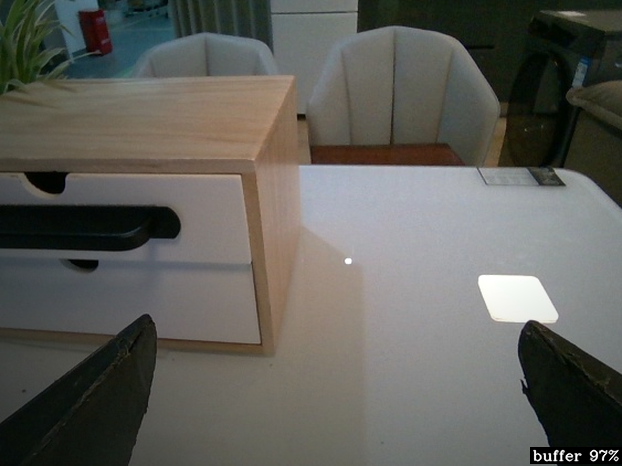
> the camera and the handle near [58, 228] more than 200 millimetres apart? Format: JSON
{"answer": true}
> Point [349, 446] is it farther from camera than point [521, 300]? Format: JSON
{"answer": false}
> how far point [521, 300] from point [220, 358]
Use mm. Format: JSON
{"answer_mm": 353}
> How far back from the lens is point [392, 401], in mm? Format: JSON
{"answer_mm": 405}
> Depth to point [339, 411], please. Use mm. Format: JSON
{"answer_mm": 396}
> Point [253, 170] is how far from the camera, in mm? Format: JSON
{"answer_mm": 323}
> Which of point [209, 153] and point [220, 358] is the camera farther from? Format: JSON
{"answer": "point [220, 358]"}
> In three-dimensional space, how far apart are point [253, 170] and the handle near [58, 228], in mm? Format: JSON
{"answer_mm": 157}
